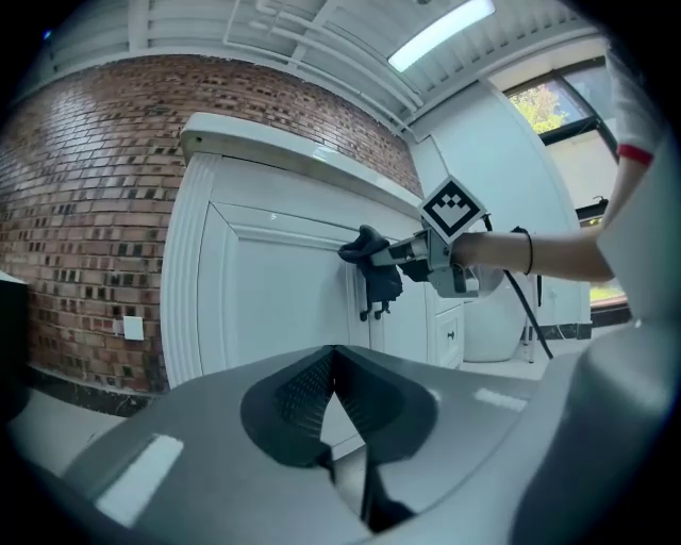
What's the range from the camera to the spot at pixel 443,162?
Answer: 53 in
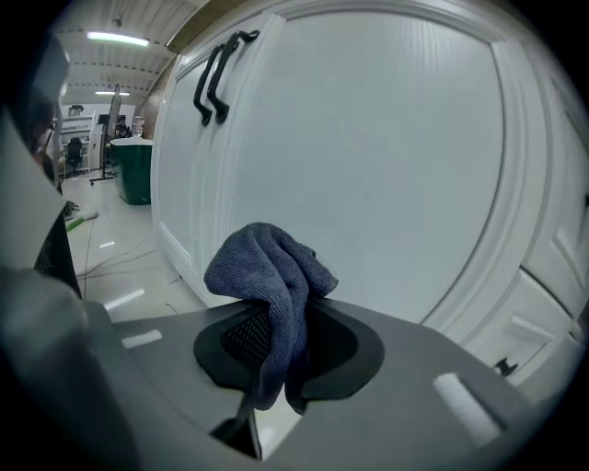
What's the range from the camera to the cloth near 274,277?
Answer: 3 in
